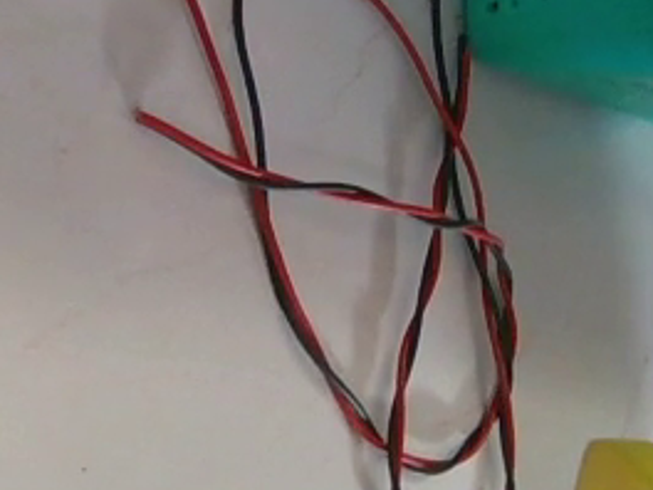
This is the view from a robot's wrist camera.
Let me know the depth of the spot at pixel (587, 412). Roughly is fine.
That's 51 centimeters.
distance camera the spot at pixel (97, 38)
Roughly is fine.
I'd estimate 29 centimeters.
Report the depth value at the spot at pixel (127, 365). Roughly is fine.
Somewhere near 30 centimeters.
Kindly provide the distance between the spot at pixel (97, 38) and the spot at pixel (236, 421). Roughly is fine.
Straight line: 14 centimeters.
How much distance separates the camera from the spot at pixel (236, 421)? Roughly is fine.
34 centimeters.
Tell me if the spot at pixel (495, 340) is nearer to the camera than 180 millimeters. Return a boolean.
false
